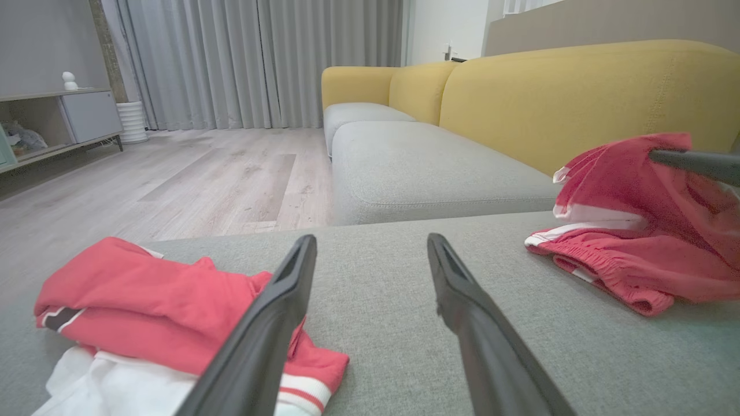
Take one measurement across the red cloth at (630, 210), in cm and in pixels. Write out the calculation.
Real size ≈ 16.0 cm
Endpoints: (617, 142), (650, 315)
Size in pixels = sqrt((650 - 617)^2 + (315 - 142)^2) = 176 px
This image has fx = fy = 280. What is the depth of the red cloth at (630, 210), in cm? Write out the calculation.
Distance = focal length * real size / size in pixels = 280 * 16.0 / 176 = 25.5 cm
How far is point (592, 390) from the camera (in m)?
0.177
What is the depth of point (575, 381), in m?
0.183
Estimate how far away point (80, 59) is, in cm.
220.5
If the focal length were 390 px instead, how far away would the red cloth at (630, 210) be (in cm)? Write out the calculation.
Distance = focal length * real size / size in pixels = 390 * 16.0 / 176 = 35.5 cm
